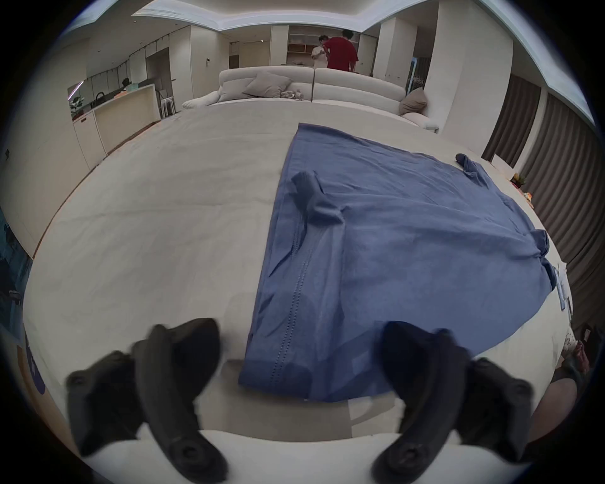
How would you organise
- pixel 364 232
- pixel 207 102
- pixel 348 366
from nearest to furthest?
1. pixel 348 366
2. pixel 364 232
3. pixel 207 102

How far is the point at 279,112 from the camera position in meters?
0.430

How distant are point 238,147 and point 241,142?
2.4cm

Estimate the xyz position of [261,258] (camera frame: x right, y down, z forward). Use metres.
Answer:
(-0.031, 0.012, 0.129)

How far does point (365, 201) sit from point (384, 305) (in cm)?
11.8

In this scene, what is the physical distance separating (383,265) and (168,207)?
0.733 ft

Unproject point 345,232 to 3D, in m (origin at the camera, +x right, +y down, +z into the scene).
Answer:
(0.040, -0.010, 0.163)

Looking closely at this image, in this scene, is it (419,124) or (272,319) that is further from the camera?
(419,124)

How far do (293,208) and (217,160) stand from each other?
15.6 cm

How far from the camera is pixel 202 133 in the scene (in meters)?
0.312

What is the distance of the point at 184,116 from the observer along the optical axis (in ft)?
1.634

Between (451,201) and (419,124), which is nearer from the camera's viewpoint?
(451,201)

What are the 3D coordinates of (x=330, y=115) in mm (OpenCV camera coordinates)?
(82, -382, 444)

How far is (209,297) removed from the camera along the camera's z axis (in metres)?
0.107

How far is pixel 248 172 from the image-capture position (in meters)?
0.201

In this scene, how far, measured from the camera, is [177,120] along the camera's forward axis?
465 mm

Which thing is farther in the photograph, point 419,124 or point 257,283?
point 419,124

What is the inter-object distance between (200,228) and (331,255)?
0.114 metres

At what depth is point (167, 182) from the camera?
0.612 feet

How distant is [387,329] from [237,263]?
11.7 centimetres

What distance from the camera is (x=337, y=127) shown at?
0.352 meters

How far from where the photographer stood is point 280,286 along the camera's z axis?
0.115m

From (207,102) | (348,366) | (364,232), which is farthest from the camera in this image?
(207,102)
